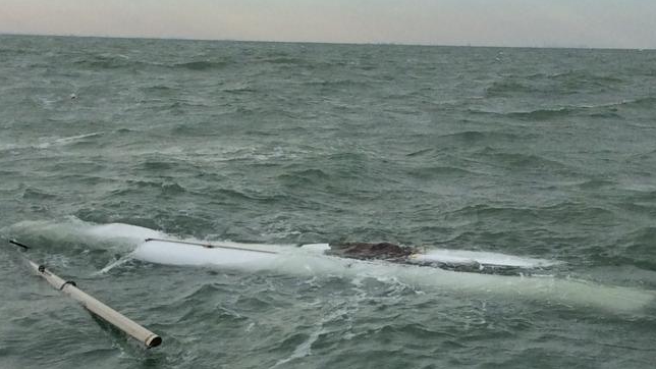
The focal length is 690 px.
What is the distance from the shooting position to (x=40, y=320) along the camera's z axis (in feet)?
36.0

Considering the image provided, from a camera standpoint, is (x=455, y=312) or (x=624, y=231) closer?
(x=455, y=312)

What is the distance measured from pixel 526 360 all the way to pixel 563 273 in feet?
12.9

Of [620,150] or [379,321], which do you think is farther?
[620,150]

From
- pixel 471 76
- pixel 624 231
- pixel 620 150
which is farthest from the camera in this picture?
pixel 471 76

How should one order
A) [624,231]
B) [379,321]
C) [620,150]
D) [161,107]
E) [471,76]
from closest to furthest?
[379,321] → [624,231] → [620,150] → [161,107] → [471,76]

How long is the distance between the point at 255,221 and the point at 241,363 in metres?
7.34

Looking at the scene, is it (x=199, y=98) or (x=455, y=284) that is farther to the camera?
(x=199, y=98)

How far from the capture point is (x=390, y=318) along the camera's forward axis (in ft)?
36.0

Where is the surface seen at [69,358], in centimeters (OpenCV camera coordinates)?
(-367, 247, 976)

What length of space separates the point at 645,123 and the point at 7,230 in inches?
1123

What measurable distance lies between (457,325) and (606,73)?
6339cm

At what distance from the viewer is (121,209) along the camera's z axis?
17430mm

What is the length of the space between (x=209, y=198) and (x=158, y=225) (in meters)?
2.79

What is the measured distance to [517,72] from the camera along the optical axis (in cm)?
6953

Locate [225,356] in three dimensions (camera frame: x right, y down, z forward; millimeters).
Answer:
(-1465, 2456, 9815)

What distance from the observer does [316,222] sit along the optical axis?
16657mm

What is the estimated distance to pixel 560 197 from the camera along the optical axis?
19022 mm

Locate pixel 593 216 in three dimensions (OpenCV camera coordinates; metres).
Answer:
(6.65, 0.80, 17.18)

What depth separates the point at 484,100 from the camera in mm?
43111

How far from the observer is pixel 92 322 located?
11.0 metres

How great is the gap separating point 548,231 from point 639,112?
79.5 ft

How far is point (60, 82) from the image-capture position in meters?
47.9
